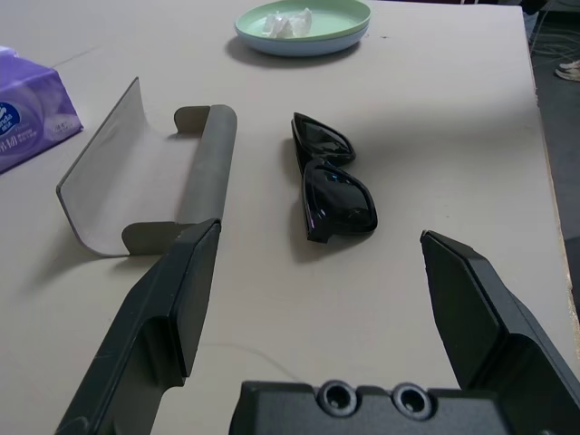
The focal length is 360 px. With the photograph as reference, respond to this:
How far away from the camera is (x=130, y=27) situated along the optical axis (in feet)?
1.947

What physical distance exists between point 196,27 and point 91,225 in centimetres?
47.5

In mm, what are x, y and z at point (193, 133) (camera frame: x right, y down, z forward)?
(-92, -82, 340)

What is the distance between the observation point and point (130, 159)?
0.294 meters

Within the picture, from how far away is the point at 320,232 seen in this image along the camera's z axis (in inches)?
8.81

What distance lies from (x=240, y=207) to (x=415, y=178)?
0.462 feet

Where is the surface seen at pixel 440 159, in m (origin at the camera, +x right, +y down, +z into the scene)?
(0.129, -0.051, 0.304)

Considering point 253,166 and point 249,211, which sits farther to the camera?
point 253,166

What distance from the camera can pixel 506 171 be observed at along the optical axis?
28.9 centimetres

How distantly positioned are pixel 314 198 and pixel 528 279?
0.141m

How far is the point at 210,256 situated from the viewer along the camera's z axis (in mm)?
116

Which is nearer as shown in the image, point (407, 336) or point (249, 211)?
point (407, 336)

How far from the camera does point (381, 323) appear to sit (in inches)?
7.81

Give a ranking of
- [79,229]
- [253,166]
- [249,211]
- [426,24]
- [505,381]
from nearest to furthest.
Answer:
[505,381], [79,229], [249,211], [253,166], [426,24]

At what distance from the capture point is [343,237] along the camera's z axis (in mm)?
244

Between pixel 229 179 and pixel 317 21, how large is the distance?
1.303ft

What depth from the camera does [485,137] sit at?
0.325 meters
